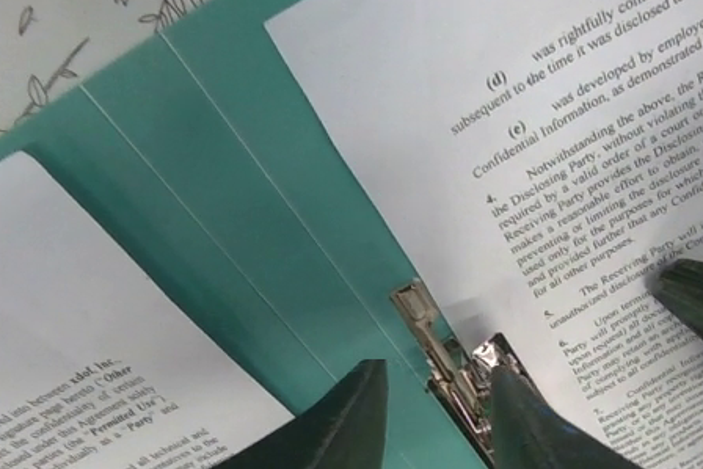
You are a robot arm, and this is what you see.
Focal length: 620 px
tool tip to the thin teal-green folder located at x=193, y=146 (centimetres): 7.7
the small silver metal clip located at x=462, y=374 offset from the jaw tips along pointing direction (centimetres): 1.9
TCP lateral offset to the small silver metal clip located at x=462, y=374 (centimetres; use signs: + is right): +0.7
